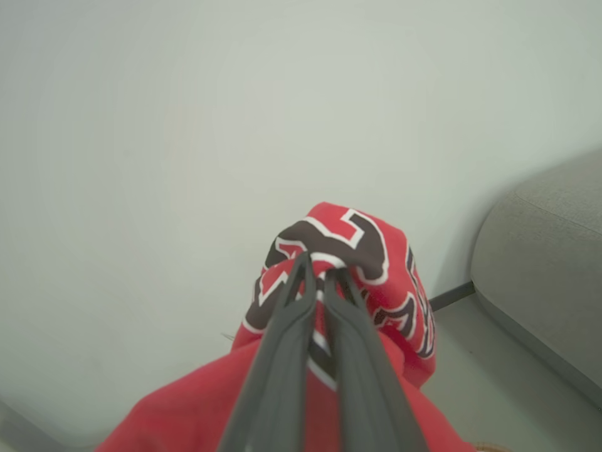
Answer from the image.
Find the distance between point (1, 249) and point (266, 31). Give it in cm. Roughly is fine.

Roughly 41 cm.

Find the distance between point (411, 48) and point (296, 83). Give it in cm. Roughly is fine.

Roughly 18 cm.

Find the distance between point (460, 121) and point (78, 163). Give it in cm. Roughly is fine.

Roughly 56 cm.

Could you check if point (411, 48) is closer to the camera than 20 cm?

No.

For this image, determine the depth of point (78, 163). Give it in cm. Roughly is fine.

Roughly 37 cm.

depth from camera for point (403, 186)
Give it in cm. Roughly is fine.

Roughly 53 cm.

